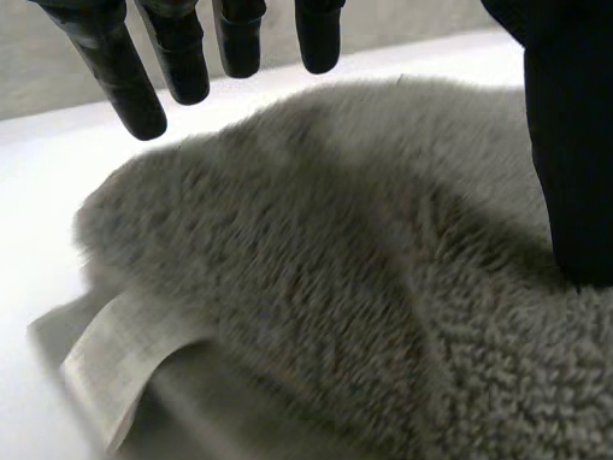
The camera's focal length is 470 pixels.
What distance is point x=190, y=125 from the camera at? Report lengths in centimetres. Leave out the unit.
57.0

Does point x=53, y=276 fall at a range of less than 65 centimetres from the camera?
Yes

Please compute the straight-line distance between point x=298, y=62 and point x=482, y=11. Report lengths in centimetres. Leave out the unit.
38.6

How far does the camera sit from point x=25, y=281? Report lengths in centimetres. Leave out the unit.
35.5

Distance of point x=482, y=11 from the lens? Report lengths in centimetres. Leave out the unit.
86.6

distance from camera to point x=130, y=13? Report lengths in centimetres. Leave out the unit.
63.1

